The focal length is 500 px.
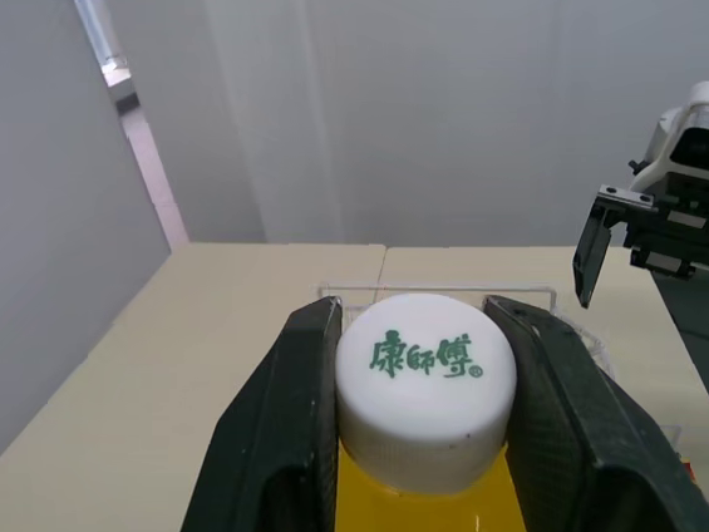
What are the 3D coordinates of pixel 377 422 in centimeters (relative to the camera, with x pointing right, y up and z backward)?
(0.3, -2.4, -7.4)

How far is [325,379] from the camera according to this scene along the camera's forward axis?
7.1 cm

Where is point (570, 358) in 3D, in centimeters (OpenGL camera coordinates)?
(3.1, -1.3, -7.0)

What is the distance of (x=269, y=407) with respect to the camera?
64mm

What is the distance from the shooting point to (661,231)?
26.6cm

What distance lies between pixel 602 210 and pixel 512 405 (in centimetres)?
23.4

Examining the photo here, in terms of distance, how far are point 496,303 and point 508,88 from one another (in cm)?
86.4

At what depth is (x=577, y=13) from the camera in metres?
0.801

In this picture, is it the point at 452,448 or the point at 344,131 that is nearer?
the point at 452,448

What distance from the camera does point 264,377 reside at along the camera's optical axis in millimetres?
69

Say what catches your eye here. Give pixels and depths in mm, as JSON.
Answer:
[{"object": "white cap", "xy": [428, 370], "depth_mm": 78}]

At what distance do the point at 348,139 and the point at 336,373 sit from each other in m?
0.894

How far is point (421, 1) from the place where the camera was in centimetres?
82.2

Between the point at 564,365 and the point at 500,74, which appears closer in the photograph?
the point at 564,365

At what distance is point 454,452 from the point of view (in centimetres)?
7.4

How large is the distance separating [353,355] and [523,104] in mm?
891

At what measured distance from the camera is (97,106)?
2.695 ft
